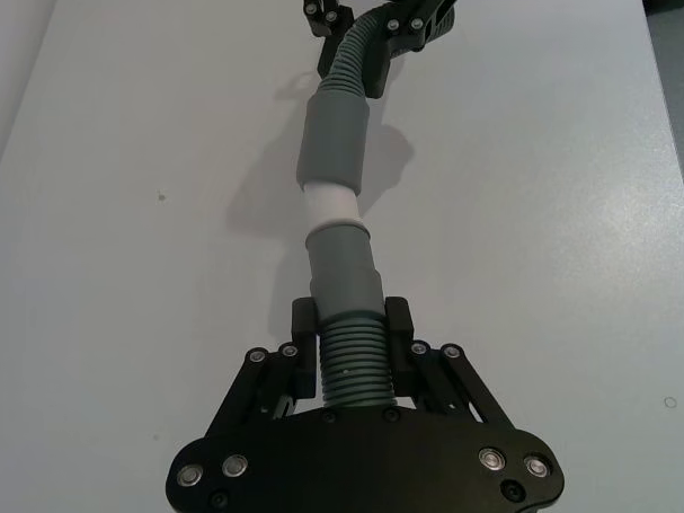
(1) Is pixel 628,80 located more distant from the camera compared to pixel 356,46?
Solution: yes
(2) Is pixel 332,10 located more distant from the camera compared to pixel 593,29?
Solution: no
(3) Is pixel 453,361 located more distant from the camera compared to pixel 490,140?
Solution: no
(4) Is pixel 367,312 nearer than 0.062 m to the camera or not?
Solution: no
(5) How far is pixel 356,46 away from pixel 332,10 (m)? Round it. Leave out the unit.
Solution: 0.03
